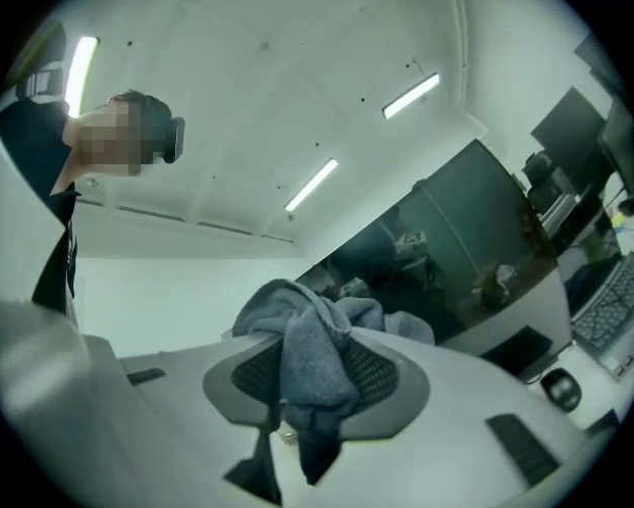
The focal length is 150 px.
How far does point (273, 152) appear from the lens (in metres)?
2.082

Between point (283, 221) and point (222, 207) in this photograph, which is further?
point (283, 221)

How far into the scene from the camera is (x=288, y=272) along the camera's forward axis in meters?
3.357

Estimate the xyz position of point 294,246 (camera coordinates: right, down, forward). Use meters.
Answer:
(-0.650, -0.216, 4.291)

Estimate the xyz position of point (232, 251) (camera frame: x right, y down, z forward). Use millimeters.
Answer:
(-1563, -43, 2635)

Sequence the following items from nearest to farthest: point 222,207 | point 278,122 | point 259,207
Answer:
point 278,122 → point 222,207 → point 259,207

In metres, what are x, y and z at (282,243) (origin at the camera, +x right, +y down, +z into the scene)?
(-0.884, -0.276, 3.892)

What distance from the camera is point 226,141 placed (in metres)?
1.606

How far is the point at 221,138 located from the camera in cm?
154.2

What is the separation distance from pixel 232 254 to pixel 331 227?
7.279 ft

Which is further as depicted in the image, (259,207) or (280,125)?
(259,207)

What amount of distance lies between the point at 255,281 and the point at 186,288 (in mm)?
1145

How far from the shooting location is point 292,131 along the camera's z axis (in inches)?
75.19

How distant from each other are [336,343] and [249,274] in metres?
2.802

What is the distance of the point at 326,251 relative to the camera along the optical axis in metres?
3.716

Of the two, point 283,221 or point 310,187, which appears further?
point 283,221

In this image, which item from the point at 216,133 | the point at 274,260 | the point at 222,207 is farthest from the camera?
the point at 274,260

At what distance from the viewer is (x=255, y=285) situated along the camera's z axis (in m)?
2.542

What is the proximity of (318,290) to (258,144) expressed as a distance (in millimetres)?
2468

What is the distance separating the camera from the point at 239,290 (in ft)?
7.388

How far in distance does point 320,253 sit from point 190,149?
10.726ft

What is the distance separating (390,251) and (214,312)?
7.496ft

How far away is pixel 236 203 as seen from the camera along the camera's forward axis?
8.309ft
